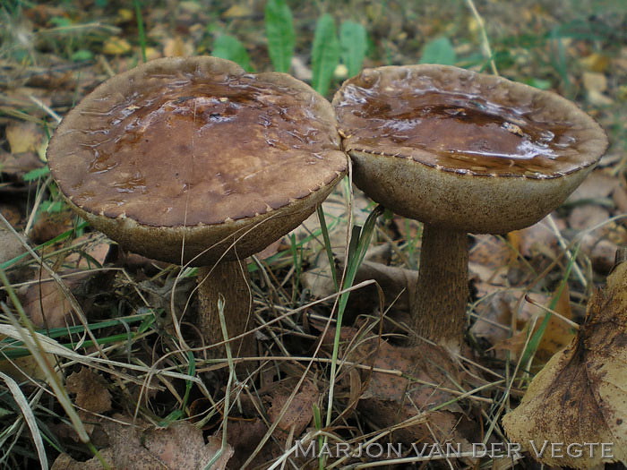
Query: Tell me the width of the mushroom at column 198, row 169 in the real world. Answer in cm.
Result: 8.7
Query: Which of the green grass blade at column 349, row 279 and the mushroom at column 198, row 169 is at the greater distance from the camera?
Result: green grass blade
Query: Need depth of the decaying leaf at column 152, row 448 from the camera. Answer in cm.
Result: 22.1
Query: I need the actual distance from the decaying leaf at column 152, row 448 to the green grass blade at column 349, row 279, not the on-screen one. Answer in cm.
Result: 8.4
